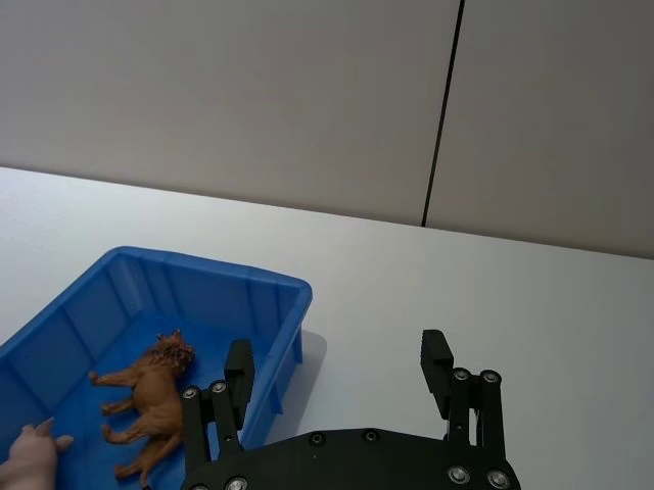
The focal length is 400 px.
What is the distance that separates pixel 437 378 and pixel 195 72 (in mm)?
426

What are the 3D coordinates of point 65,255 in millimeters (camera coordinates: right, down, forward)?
(-286, 11, 440)

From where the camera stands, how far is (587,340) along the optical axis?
0.349 meters

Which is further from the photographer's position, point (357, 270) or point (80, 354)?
point (357, 270)

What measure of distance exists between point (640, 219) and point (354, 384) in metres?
0.351

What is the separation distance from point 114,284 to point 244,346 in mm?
220

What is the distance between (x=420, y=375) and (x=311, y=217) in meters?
0.238

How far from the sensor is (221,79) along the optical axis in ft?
1.460

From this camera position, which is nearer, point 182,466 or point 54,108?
point 182,466

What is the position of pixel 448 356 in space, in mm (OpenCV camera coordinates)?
(49, 44, 159)

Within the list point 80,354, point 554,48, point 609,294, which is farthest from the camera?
point 609,294

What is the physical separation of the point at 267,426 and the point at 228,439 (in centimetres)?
16.0

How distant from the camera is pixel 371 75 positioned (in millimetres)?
404

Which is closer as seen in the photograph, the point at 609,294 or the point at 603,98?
the point at 603,98

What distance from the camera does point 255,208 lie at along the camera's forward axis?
0.508 m

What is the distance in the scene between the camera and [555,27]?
1.123 feet

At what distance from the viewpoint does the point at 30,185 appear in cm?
54.5

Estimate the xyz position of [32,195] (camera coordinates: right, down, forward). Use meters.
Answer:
(-0.386, -0.066, 0.526)

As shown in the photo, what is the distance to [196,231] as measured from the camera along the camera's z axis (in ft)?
1.553

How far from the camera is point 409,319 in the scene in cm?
37.0

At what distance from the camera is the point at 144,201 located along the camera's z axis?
1.703ft

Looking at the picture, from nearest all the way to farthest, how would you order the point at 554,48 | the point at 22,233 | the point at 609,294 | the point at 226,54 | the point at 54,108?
the point at 554,48, the point at 609,294, the point at 226,54, the point at 22,233, the point at 54,108

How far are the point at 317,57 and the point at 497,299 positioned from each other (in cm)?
30.1
